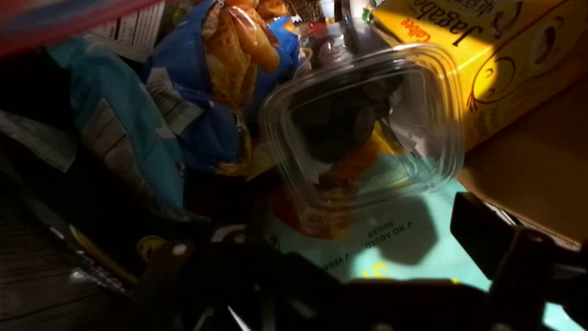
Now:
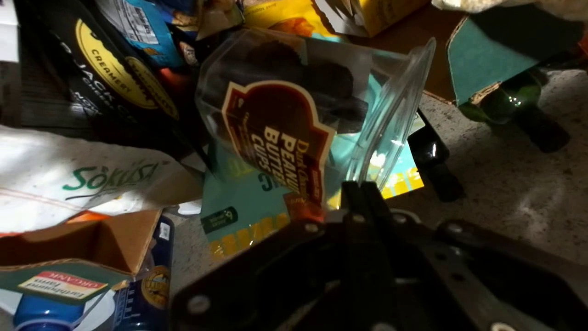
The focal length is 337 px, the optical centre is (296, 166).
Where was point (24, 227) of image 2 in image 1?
out of view
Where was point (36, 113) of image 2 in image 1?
[24, 297]
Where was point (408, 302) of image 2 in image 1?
on the gripper
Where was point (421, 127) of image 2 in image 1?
hidden
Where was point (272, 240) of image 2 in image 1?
on the gripper
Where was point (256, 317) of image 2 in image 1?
on the gripper
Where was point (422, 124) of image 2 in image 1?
hidden
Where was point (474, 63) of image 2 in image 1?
out of view
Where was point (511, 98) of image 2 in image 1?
out of view
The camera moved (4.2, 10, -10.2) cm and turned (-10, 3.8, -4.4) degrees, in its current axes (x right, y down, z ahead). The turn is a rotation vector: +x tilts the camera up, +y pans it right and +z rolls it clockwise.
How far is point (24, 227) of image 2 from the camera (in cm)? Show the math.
Same point in image 1: out of view, so can't triangulate
Depth ≈ 26.7 cm
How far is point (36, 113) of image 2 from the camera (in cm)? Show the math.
Same point in image 1: (24, 297)
Lens distortion: small
Corrected for the turn = (24, 297) rotated by (10, -3.8, 4.4) degrees = (-8, 217)
Disparity in y = 217 - 113 = 104 px
Pixels from centre = 217 - 166 = 51 px
Depth = (focal length · move down - pixels from centre · move ahead) / disparity = (337 · 10 - 51 · (-10.2)) / 104 = (3370 - (-520.2)) / 104 = 3890.2 / 104 = 37.4 cm
